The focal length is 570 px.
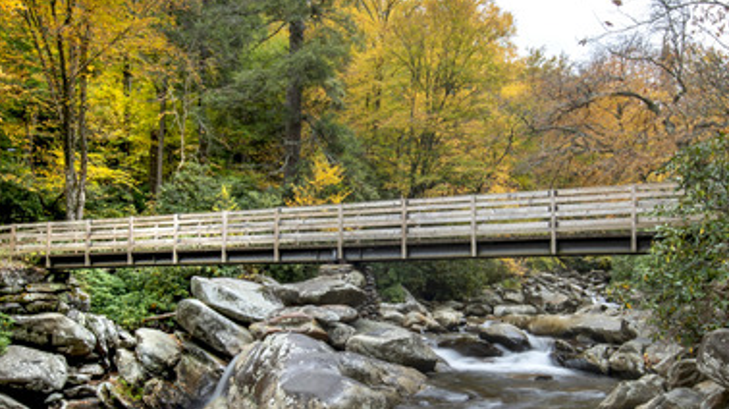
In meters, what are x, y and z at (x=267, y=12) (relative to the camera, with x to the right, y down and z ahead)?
(-3.54, -7.07, 20.76)

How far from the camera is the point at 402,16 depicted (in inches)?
782

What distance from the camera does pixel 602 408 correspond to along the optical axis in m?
7.74

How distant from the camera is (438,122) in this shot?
776 inches

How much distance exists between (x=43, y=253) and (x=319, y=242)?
749cm

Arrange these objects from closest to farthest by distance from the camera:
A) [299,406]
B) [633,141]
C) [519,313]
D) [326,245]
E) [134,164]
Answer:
[299,406]
[326,245]
[633,141]
[519,313]
[134,164]

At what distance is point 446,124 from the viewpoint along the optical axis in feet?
65.1

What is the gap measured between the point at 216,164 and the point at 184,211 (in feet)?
14.9

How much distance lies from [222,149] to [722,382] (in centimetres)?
2159

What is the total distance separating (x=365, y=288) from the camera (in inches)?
695

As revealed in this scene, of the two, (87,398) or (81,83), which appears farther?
(81,83)

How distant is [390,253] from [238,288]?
13.0 ft

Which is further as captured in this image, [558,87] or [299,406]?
[558,87]

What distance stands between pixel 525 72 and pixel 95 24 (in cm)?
1526

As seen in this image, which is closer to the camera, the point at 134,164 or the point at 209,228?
the point at 209,228

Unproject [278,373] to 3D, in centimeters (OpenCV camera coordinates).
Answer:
(-110, 217, 755)

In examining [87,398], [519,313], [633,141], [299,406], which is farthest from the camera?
[519,313]

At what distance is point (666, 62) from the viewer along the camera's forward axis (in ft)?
43.4

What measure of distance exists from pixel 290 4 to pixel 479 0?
264 inches

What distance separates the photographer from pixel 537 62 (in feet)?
92.1

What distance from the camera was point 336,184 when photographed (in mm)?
19732

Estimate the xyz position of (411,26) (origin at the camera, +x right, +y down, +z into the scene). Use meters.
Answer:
(1.67, -6.26, 19.74)

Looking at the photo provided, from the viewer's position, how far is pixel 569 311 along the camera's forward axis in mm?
20035
